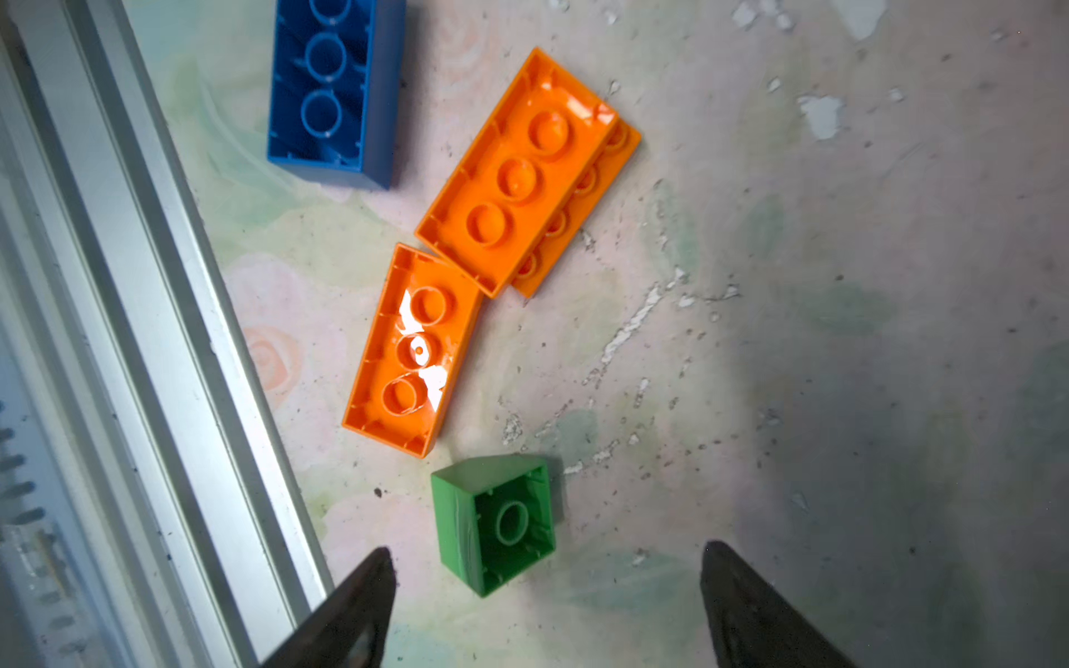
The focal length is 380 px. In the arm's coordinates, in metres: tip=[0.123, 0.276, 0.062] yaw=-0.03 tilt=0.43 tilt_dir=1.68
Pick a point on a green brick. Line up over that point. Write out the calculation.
Green brick: at (494, 524)
Going straight down, the gripper lands at: (546, 493)
Error right in the picture ≈ -0.017 m
Error up in the picture ≈ -0.006 m
Picture right, in the arm's axes = (cos(yaw), sin(yaw)) = (cos(-0.03), sin(-0.03)) = (1.000, -0.030)
Picture up, in the arm's axes = (-sin(yaw), cos(yaw)) = (0.030, 1.000)
Move = error right · picture right + error up · picture up = -0.017 · (1.000, -0.030) + (-0.006) · (0.030, 1.000) = (-0.017, -0.005) m
New position = tip + move = (0.123, 0.276) + (-0.017, -0.005) = (0.106, 0.271) m
Length of the move = √((-0.017)² + (-0.005)²) = 0.018 m
Lined up before moving (within 0.02 m)? 0.018 < 0.02, so yes
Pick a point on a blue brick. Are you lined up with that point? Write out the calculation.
Blue brick: at (335, 87)
Going straight down, the gripper lands at: (546, 493)
Error right in the picture ≈ -0.068 m
Error up in the picture ≈ 0.128 m
Picture right, in the arm's axes = (cos(yaw), sin(yaw)) = (cos(-0.03), sin(-0.03)) = (1.000, -0.030)
Picture up, in the arm's axes = (-sin(yaw), cos(yaw)) = (0.030, 1.000)
Move = error right · picture right + error up · picture up = -0.068 · (1.000, -0.030) + 0.128 · (0.030, 1.000) = (-0.064, 0.130) m
New position = tip + move = (0.123, 0.276) + (-0.064, 0.130) = (0.059, 0.406) m
Length of the move = √((-0.064)² + 0.130²) = 0.145 m
Lined up (within 0.02 m)? 0.145 ≥ 0.02, so no
